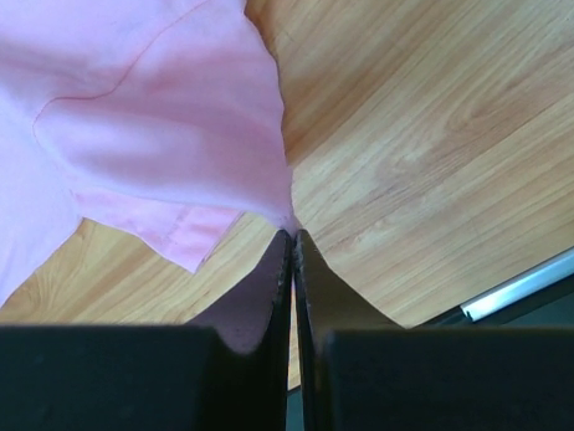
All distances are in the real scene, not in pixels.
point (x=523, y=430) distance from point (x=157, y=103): 22.4 cm
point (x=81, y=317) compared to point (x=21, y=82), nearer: Point (x=21, y=82)
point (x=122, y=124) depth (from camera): 23.0 cm
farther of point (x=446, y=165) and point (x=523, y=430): Point (x=446, y=165)
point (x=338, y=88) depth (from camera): 20.6 cm
